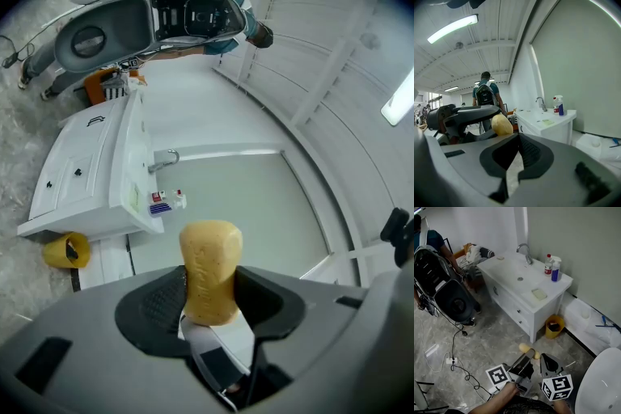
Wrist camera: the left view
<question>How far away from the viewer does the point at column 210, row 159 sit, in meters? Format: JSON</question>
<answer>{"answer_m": 1.31}</answer>
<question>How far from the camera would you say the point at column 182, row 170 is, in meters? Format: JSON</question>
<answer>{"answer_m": 1.22}</answer>
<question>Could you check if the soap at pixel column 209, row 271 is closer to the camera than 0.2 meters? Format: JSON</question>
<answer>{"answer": true}</answer>
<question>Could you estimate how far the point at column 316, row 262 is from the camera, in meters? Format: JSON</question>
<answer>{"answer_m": 1.03}</answer>
